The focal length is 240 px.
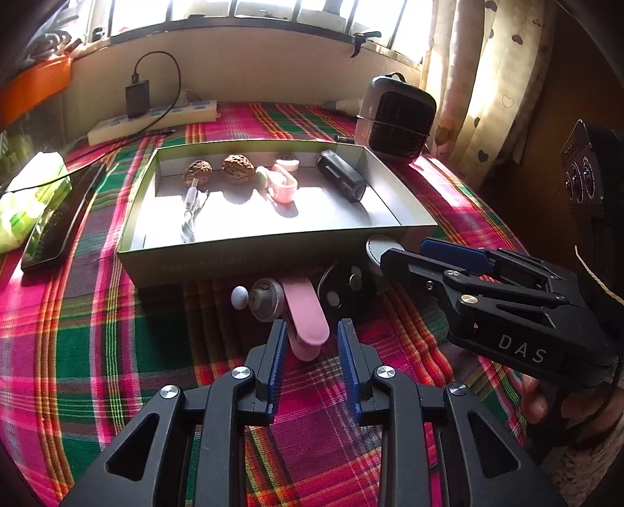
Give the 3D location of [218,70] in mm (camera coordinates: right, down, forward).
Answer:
(-200, -417, 359)

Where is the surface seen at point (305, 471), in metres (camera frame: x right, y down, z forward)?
(-0.003, 0.106, 0.090)

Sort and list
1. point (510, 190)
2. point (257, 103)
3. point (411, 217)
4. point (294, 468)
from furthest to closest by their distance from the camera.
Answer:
point (510, 190) → point (257, 103) → point (411, 217) → point (294, 468)

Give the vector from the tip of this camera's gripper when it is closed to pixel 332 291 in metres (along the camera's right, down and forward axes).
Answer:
(0.013, -0.019, 0.013)

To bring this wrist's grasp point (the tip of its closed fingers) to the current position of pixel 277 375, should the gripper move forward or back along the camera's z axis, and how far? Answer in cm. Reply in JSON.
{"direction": "back", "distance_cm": 4.8}

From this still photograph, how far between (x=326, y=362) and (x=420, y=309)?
0.293ft

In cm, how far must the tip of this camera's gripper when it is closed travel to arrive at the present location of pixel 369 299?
5.1

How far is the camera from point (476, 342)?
6.9 centimetres

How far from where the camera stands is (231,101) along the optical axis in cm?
43.0

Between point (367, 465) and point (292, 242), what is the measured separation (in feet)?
0.462

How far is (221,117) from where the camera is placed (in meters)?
0.359

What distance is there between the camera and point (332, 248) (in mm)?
164

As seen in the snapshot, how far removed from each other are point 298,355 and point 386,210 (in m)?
0.180

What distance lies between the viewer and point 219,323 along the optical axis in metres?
0.134

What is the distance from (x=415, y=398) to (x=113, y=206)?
274 mm

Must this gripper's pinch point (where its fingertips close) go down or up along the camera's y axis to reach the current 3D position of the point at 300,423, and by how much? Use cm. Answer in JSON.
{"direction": "down", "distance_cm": 4.9}

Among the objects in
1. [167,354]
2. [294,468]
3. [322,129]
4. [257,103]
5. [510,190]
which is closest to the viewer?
[294,468]

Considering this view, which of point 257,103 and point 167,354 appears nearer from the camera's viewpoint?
point 167,354

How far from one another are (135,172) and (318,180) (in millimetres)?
219

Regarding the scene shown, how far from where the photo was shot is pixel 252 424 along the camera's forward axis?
64 mm

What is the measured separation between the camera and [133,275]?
120mm

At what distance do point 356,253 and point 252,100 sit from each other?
0.489 metres

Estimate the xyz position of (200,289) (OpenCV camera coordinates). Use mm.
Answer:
(-73, 16, 144)

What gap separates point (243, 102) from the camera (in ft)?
1.439

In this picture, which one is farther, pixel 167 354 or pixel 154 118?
pixel 154 118

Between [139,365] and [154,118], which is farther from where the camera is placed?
[154,118]

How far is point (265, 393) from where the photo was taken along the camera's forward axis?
0.071 metres
